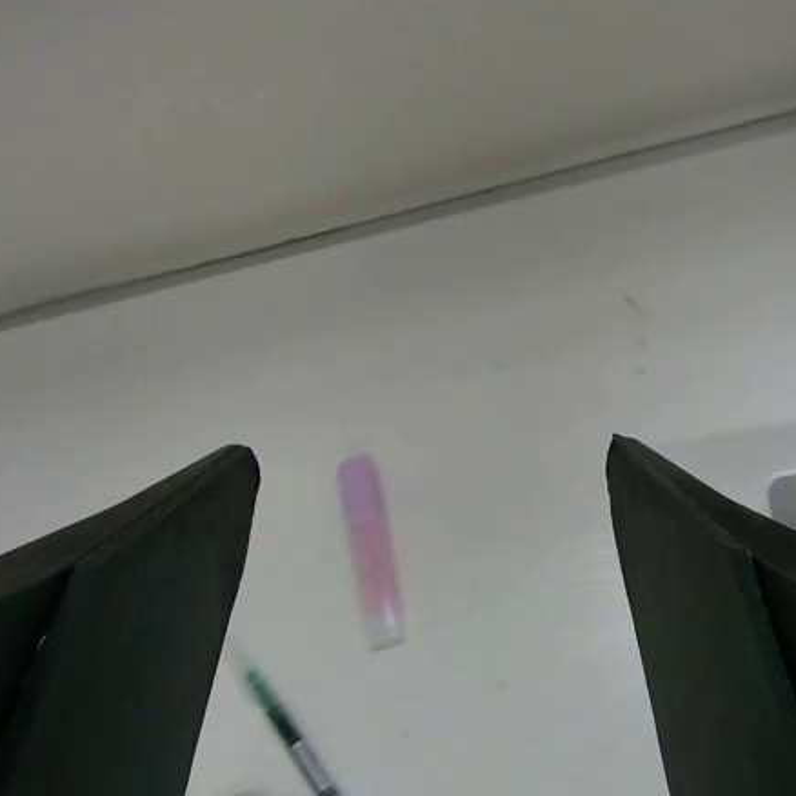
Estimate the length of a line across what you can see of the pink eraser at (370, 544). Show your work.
True span ≈ 12.0 cm
Opposite edges: (353, 456), (390, 645)
Span in pixels = √((390 − 353)² + (645 − 456)²) = 193 px
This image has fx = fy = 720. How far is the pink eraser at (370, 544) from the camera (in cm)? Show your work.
Depth = focal length × true span ÷ span in pixels = 720 × 12.0 ÷ 193 = 44.8 cm
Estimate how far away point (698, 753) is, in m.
0.096
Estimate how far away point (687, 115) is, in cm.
53.3
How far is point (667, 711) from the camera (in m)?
0.110
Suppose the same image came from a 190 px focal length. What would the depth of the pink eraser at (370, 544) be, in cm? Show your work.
Depth = focal length × true span ÷ span in pixels = 190 × 12.0 ÷ 193 = 11.8 cm
